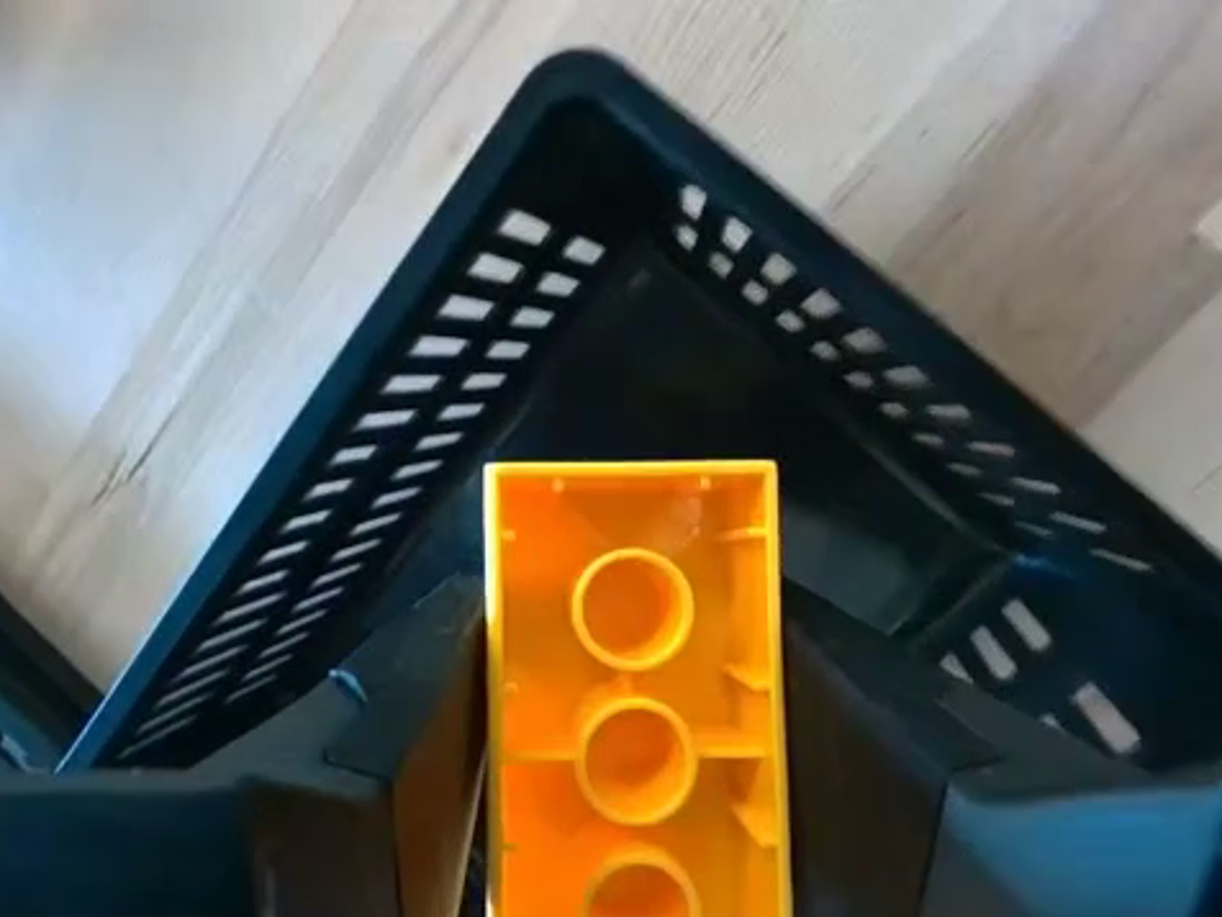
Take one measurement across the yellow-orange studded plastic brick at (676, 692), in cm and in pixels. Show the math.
True span: about 3.2 cm
Opposite edges: (492, 694), (780, 691)
Span in the image = sqrt((780 - 492)^2 + (694 - 691)^2) = 288 px
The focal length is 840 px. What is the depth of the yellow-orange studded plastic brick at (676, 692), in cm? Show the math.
Distance = focal length * true span / span in the image = 840 * 3.2 / 288 = 9.3 cm
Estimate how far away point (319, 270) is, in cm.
16.6
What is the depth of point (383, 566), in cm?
17.1
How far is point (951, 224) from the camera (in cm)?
13.6
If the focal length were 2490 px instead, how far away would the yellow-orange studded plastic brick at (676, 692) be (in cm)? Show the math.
Distance = focal length * true span / span in the image = 2490 * 3.2 / 288 = 27.7 cm
